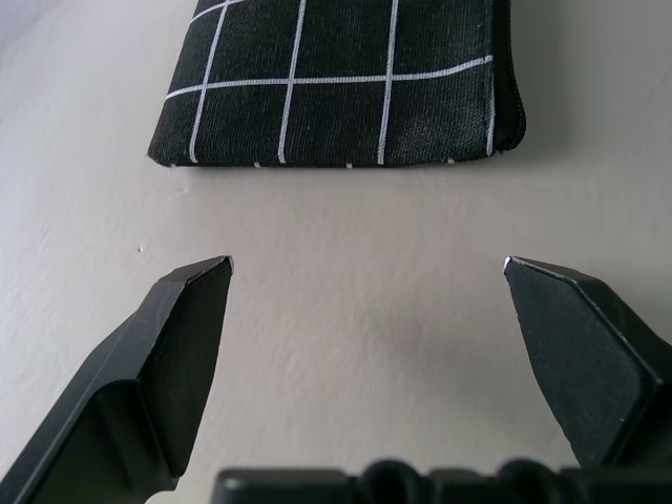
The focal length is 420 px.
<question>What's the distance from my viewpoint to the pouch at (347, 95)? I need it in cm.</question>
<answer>15</answer>
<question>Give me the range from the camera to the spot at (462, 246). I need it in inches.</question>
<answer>5</answer>
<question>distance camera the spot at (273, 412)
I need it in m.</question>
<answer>0.13</answer>
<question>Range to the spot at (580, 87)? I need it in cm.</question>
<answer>13</answer>
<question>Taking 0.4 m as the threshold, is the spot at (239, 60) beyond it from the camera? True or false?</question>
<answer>False.</answer>
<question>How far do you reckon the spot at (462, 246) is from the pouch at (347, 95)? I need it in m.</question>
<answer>0.07</answer>
